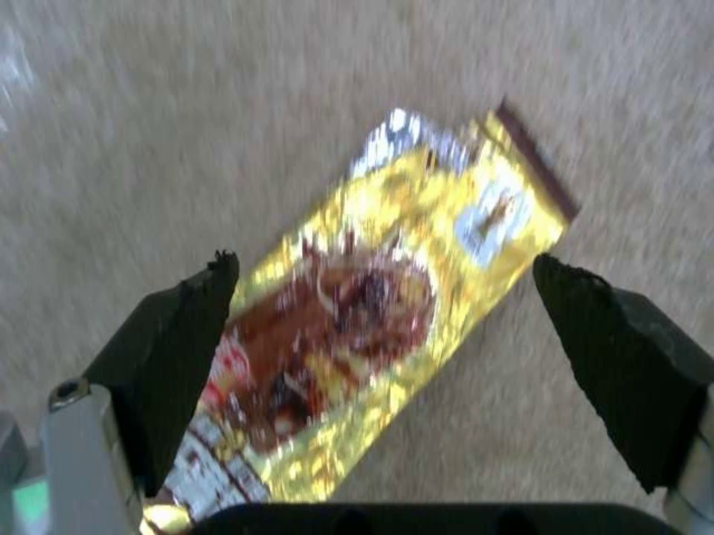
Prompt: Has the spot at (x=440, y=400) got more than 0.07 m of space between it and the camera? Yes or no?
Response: yes

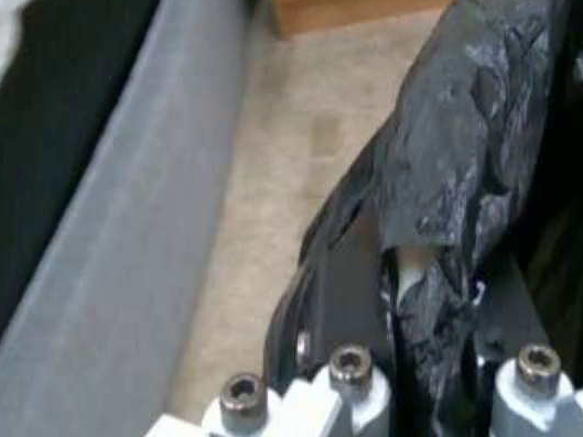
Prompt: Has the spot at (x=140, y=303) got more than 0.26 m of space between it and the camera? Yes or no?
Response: yes

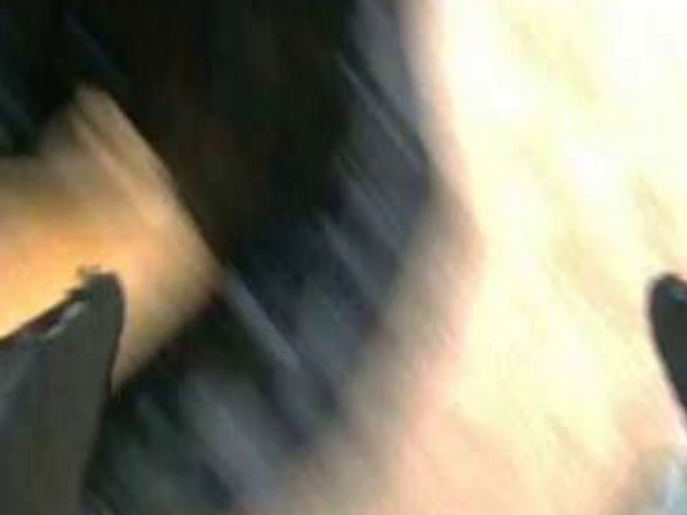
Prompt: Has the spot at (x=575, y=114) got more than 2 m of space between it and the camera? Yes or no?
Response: no

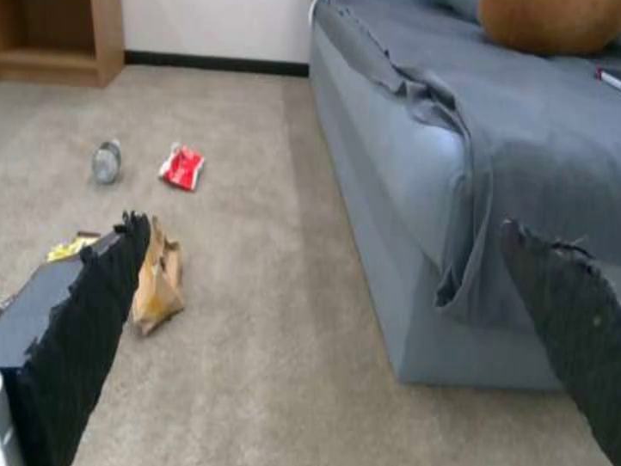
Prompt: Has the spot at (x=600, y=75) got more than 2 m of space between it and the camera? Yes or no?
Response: no

